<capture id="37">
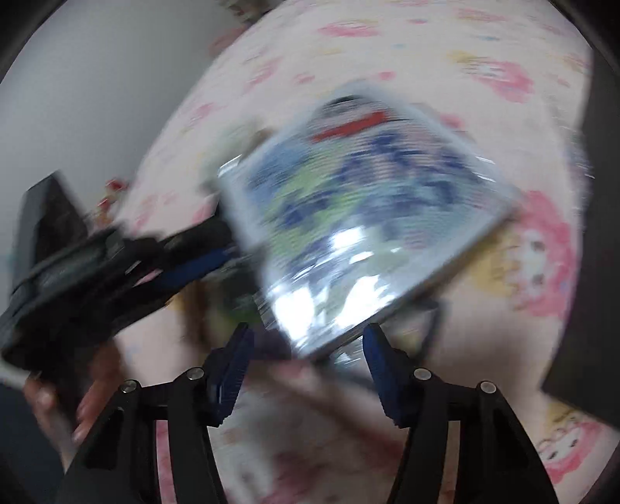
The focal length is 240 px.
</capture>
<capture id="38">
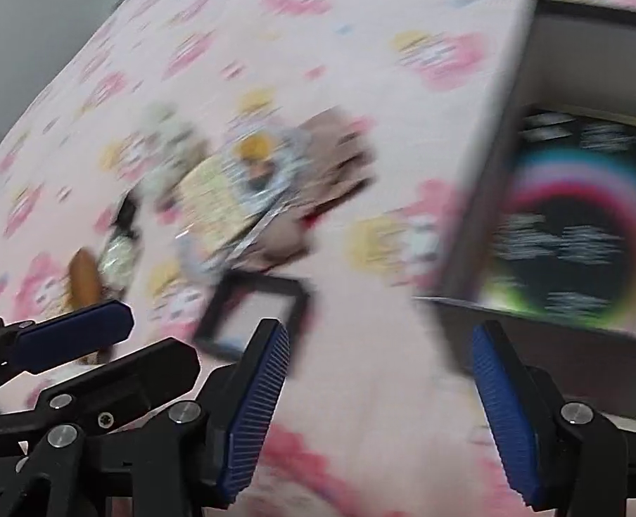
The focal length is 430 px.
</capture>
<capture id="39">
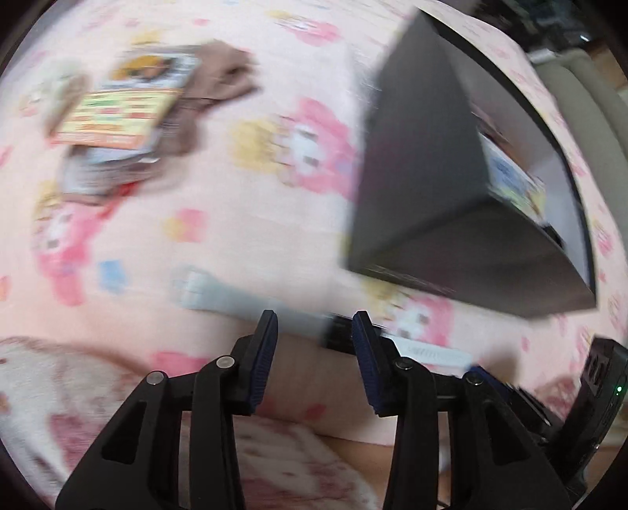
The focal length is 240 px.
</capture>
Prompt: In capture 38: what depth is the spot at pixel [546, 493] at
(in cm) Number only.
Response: 6.1

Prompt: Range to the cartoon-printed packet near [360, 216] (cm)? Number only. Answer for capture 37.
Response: 12.3

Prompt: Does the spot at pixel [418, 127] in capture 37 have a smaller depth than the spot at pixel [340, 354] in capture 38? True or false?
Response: true

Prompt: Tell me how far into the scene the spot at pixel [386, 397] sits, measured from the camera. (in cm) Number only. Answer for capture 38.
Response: 24.5

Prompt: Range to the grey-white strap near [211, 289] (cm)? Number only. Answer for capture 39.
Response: 13.4

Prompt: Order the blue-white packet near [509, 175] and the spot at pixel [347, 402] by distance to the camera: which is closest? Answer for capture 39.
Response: spot at pixel [347, 402]

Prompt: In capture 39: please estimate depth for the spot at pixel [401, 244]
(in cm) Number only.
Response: 11.0

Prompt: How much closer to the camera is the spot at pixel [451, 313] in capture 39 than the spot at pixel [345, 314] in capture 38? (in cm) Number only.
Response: 9.4

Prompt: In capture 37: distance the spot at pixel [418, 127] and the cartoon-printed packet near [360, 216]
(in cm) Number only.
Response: 7.1

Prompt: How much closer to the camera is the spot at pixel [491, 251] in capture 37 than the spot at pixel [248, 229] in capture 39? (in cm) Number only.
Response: 3.7

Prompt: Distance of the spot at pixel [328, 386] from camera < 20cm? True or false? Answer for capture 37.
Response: true

